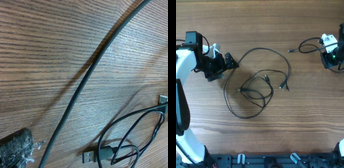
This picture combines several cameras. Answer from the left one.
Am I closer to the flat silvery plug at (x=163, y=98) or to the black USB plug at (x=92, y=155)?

Pretty sure it's the black USB plug.

